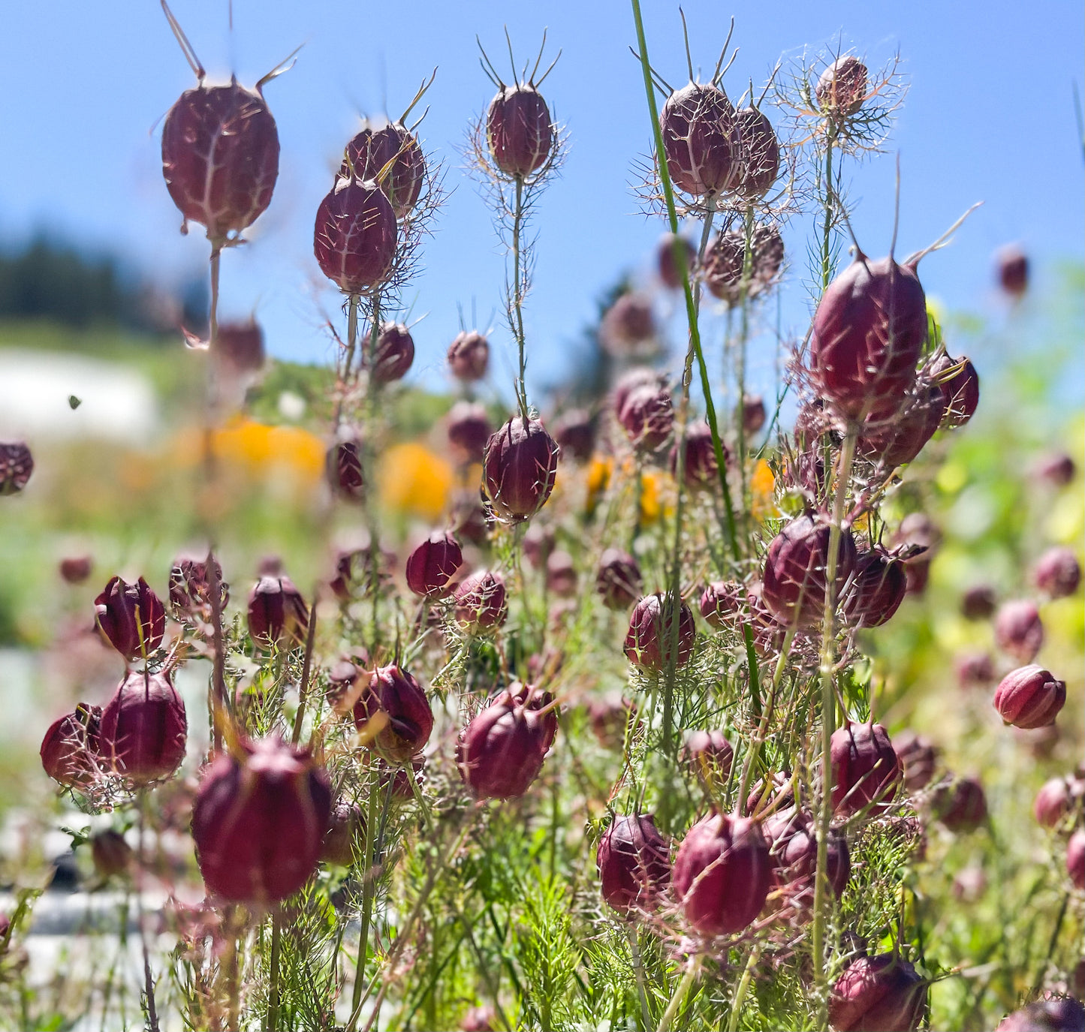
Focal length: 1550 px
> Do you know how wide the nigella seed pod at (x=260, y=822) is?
Approx. 2.2 centimetres
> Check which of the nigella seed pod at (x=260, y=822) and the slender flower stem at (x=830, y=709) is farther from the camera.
The slender flower stem
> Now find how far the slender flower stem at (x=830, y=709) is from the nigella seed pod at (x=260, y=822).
Approx. 11.2 centimetres
